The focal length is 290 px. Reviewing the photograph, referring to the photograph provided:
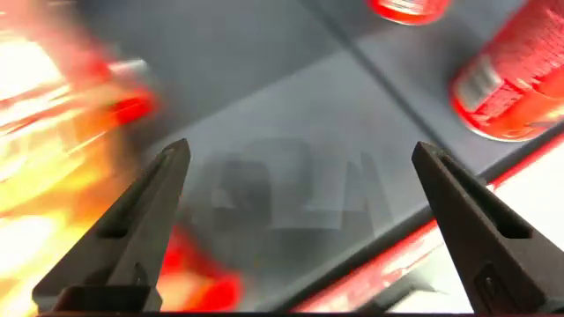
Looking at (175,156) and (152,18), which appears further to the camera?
(152,18)

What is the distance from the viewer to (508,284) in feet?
0.24

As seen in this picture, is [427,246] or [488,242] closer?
[488,242]

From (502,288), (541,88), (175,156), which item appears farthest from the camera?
(541,88)

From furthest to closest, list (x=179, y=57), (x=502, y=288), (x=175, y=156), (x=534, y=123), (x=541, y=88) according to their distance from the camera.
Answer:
(x=179, y=57)
(x=534, y=123)
(x=541, y=88)
(x=175, y=156)
(x=502, y=288)

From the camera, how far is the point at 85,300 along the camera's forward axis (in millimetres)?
62

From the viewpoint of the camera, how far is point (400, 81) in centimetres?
22.1

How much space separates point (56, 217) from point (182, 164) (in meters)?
0.06

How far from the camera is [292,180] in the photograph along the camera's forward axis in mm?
193

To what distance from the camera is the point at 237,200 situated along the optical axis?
18.9cm

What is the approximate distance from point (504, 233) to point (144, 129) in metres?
0.22

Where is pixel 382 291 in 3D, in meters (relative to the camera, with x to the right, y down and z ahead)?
(0.061, 0.076, 0.174)

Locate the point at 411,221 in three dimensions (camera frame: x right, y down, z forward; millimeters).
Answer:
(82, 36, 184)

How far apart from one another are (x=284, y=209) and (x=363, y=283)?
0.213ft

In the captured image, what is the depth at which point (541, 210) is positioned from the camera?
0.606 feet

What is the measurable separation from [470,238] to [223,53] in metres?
0.22

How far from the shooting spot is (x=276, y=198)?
18.9 centimetres

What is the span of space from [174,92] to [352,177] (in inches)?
5.89

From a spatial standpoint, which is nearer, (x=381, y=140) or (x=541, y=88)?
(x=541, y=88)

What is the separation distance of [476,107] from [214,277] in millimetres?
197

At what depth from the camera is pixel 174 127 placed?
0.703 feet

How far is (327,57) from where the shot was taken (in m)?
0.23

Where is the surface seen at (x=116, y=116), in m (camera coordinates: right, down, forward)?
(-0.121, -0.035, 0.212)
